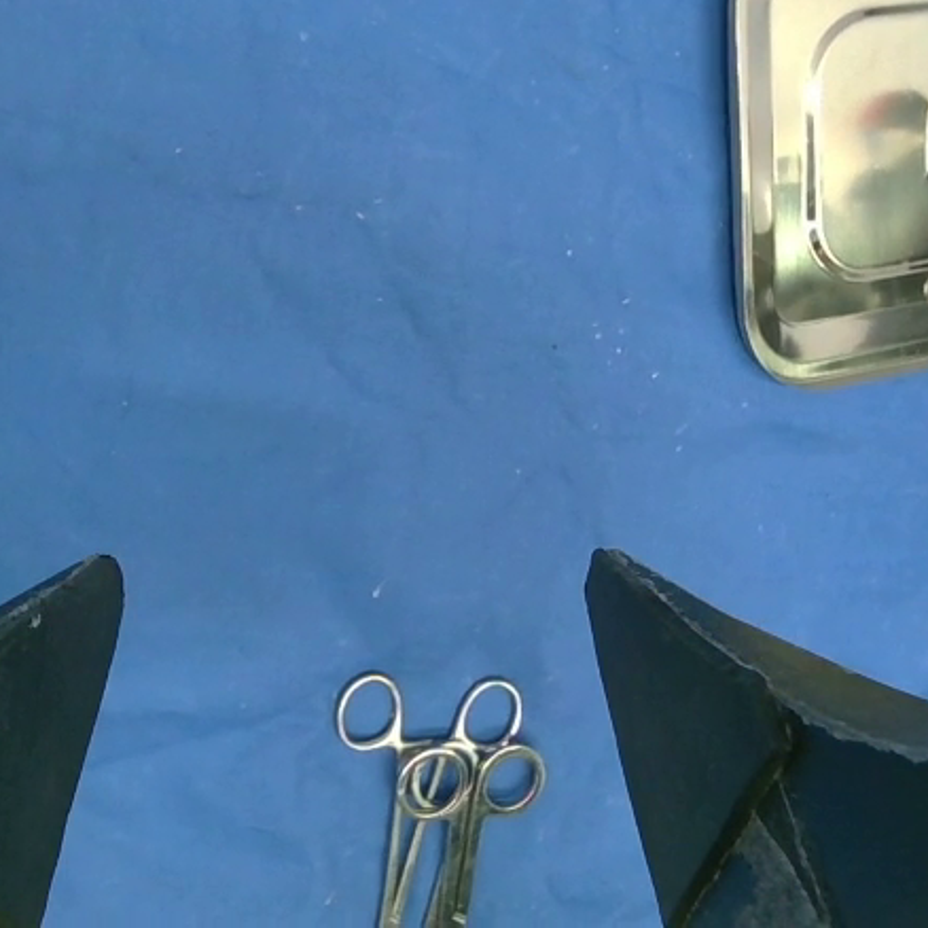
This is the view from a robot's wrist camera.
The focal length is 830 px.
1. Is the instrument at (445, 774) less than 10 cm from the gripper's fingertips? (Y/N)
N
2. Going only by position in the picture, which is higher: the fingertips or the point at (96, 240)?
the point at (96, 240)
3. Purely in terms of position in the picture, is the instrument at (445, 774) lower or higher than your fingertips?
lower
